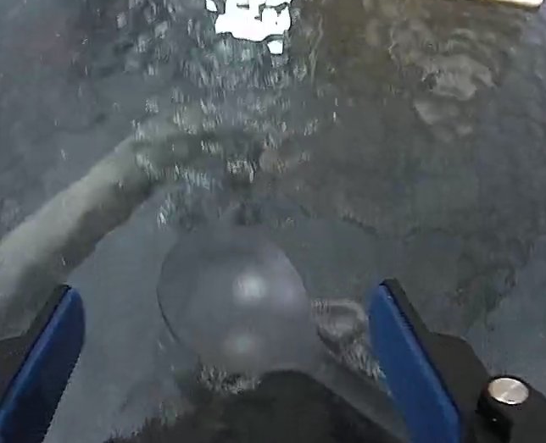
<question>is point <532, 144> nearer to camera compared to the grey translucent spoon at <235, 304></question>
<answer>Nope.</answer>
<question>Who's closer to the camera, point <249, 268> or point <503, 90>?</question>
<answer>Point <249, 268>.</answer>
<question>How far does point <351, 141> lie from the point of view of this shot? Report lengths in inches.</question>
<answer>6.9 inches.</answer>
<question>Can you measure the grey translucent spoon at <235, 304> to point <503, 90>? Report lengths in inches.</question>
<answer>5.7 inches.</answer>
<question>Please determine how far apart point <178, 402> and point <532, 144> are. Report lengths in inches.</question>
<answer>6.2 inches.</answer>
<question>Depth estimate for point <119, 337>, please. Report lengths in inches.</question>
<answer>5.2 inches.</answer>
<question>what is distance of point <462, 268> to the camera
Report lengths in inches.</question>
<answer>6.0 inches.</answer>
<question>I'd like the distance from the camera to point <178, 402>. Report lengths in inches.</question>
<answer>4.9 inches.</answer>
